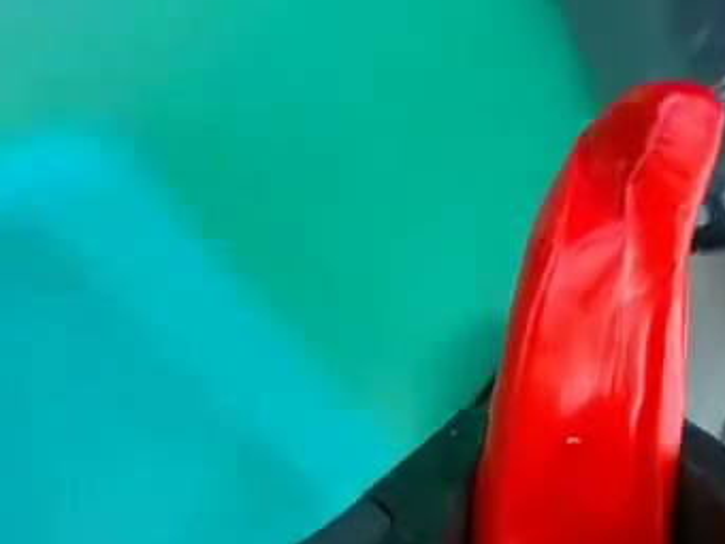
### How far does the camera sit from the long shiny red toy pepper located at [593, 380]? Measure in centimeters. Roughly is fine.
8 cm

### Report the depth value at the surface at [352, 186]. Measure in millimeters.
296 mm

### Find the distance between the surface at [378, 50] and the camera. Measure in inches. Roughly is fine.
12 in

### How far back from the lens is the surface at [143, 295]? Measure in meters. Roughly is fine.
0.24 m

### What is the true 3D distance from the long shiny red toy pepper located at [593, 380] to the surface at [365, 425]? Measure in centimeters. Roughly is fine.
22 cm

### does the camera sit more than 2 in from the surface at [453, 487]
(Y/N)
Y

